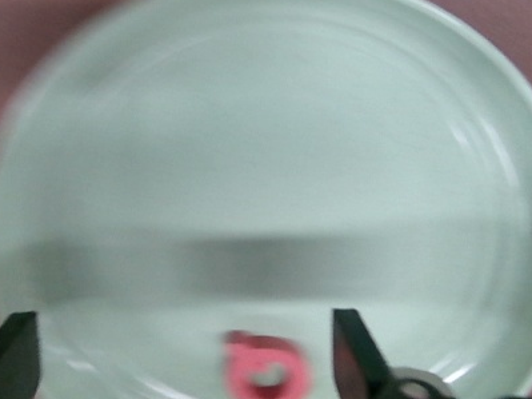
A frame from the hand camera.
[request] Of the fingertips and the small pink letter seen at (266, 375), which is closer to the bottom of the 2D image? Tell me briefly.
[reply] The small pink letter seen at (266, 375) is nearer the bottom of the 2D image than the fingertips.
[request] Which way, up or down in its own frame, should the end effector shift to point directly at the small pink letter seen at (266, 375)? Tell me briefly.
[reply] It's down.
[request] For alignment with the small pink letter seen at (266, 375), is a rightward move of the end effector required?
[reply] Yes.
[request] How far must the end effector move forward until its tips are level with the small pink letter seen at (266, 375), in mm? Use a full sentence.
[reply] In the gripper's forward direction, the gap from the tips to the small pink letter seen at (266, 375) measures 35 millimeters.
